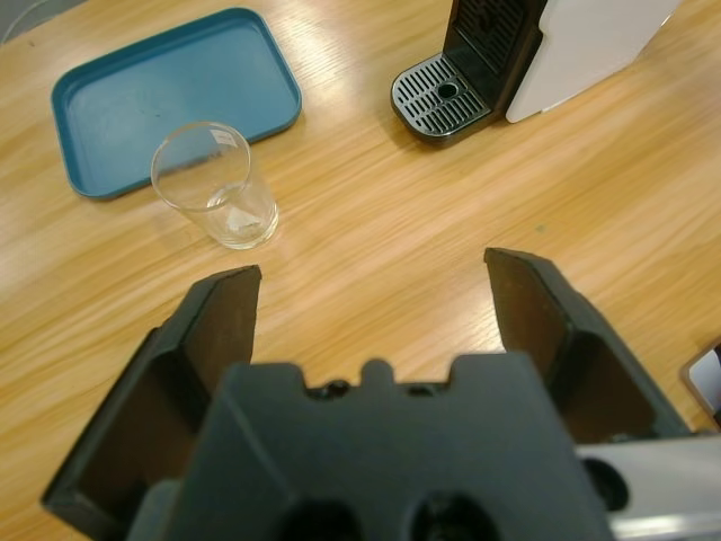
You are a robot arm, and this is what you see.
Prompt: What depth does the camera see the tumbler at <213, 186> at? Give it in centimeters. Number only.
Response: 32.2

Prompt: How far do you reckon the tumbler at <213, 186> is from the spot at <330, 35>? Give it in centimeters. Number only.
Response: 21.8

Prompt: Where along the depth axis is the spot at <379, 229>, counting from the camera? Give it in centimeters. Number only.
Response: 31.6

Prompt: What distance is there between the spot at <461, 402> and the spot at <560, 77>? Give it in centimeters. Number only.
Response: 36.5

Prompt: What's the z-distance of the spot at <330, 35> from the camera? Give it in centimeters. Number only.
Response: 36.9

Prompt: is the camera less than 20 centimetres away from the spot at <560, 77>
(yes/no)
Response: no

Prompt: From the camera, how far is the spot at <571, 273>? Give it in centimeters. Number only.
Response: 30.6

